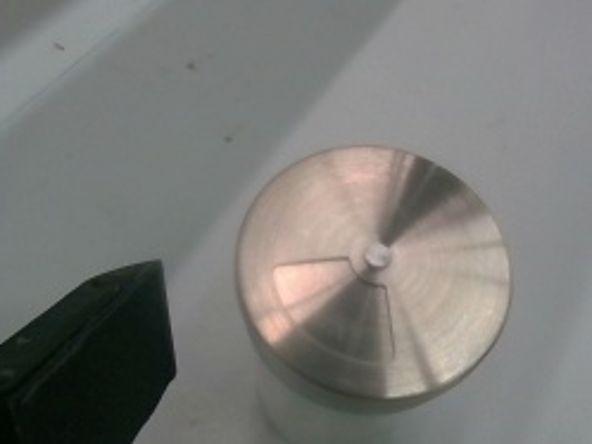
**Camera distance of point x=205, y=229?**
24.7 centimeters

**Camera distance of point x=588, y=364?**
23.0 centimeters

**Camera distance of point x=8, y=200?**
24.6 centimeters

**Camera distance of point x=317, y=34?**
31.3 centimeters

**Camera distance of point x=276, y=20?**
31.4 centimeters

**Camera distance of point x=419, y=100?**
29.7 centimeters

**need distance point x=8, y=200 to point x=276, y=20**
17.4 centimeters

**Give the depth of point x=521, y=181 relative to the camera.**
27.7 centimeters

